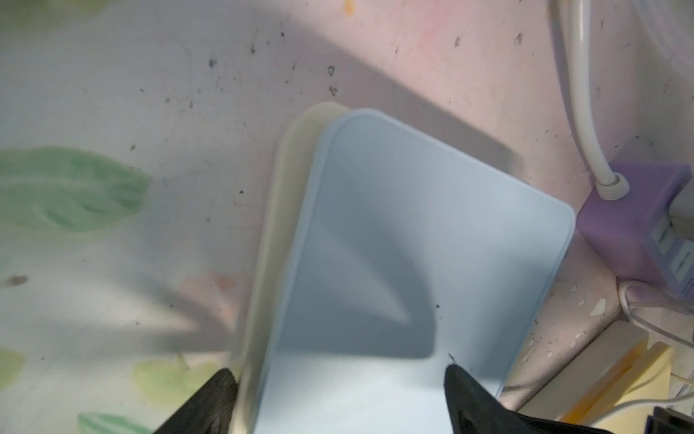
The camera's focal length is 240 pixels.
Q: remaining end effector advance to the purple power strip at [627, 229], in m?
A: I'd say 0.071 m.
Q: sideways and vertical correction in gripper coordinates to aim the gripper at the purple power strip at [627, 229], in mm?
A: The gripper should go 177 mm right and 22 mm up.
